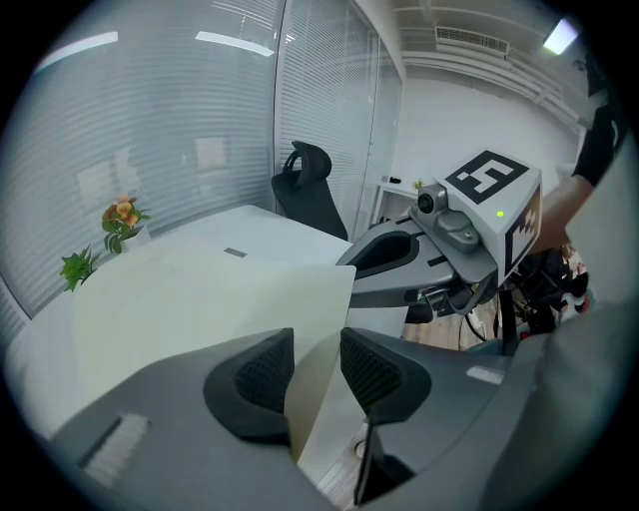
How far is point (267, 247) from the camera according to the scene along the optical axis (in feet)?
1.02

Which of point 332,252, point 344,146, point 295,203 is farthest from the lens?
point 344,146

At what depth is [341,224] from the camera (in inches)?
28.68

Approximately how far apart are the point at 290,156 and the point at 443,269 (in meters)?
0.66

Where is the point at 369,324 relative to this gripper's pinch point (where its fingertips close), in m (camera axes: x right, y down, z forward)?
(0.061, 0.042, 0.075)

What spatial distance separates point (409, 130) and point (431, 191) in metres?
2.03

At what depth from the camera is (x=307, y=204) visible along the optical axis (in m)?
0.53

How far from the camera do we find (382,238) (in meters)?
0.13

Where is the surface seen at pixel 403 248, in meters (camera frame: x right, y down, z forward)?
(0.079, -0.006, 0.129)

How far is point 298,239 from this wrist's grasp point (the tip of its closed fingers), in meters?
0.26

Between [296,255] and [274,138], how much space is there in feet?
1.76

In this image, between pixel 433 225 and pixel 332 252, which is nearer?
pixel 433 225

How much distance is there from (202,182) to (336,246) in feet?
1.57

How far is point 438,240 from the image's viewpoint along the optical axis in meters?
0.10

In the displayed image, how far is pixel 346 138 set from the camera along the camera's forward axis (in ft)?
2.75

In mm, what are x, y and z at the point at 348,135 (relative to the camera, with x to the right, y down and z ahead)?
(202, -799, 840)

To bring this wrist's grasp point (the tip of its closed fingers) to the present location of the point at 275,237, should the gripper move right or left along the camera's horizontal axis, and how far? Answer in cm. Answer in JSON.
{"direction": "left", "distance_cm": 11.2}

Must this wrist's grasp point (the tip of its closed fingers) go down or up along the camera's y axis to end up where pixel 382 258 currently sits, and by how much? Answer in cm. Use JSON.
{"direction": "up", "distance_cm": 4.9}

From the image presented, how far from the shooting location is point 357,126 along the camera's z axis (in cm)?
86.5

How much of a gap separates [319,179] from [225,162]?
0.39m

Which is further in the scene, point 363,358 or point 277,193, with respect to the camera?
point 277,193

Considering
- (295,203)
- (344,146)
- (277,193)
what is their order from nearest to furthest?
(277,193)
(295,203)
(344,146)

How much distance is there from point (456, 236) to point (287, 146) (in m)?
0.71

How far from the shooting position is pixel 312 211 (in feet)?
1.79

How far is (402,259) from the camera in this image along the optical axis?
0.10 meters

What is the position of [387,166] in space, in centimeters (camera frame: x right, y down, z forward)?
(80.2, -102.6, 150.5)

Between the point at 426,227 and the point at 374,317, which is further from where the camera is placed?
the point at 374,317
